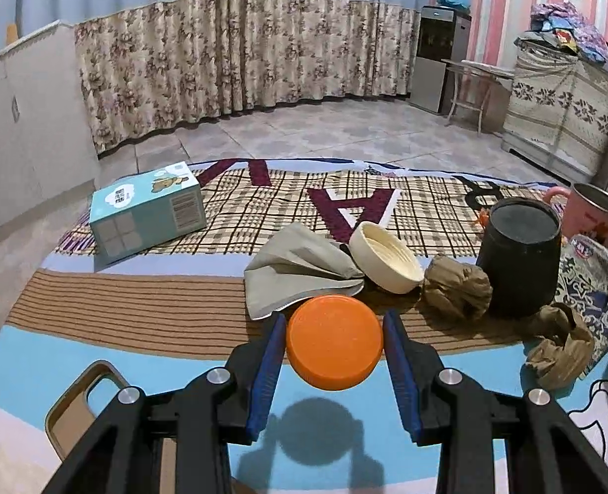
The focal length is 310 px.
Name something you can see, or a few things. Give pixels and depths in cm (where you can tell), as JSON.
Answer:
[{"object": "blue tissue box", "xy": [147, 213], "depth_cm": 24.1}, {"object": "grey cloth", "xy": [293, 266], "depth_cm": 21.1}, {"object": "orange round cap", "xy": [335, 350], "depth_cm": 11.0}, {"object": "upside-down black cup", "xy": [521, 261], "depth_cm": 16.0}, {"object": "blue cartoon mat", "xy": [86, 344], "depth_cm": 17.5}, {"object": "cream bowl", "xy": [384, 261]}]

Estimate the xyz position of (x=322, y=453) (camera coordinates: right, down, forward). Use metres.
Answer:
(0.007, 0.107, 0.133)

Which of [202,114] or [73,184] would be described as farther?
[202,114]

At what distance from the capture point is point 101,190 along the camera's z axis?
0.839ft

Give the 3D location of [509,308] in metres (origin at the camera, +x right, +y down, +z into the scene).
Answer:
(0.147, 0.045, 0.182)

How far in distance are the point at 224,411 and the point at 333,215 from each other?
24.5 cm

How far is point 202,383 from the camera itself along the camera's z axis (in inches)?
2.83

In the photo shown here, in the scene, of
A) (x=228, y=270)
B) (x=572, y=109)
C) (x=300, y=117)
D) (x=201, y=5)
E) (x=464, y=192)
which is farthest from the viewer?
(x=300, y=117)

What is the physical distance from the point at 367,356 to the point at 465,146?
6.934 ft

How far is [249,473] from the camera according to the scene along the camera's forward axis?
0.404 feet

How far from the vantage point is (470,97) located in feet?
6.959

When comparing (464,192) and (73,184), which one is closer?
(464,192)

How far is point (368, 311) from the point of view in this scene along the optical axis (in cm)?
12.0

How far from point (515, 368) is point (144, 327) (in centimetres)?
25.9

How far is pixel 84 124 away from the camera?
1273mm

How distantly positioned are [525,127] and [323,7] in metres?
1.773

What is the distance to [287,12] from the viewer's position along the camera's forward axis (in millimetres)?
1784

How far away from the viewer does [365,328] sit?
115mm
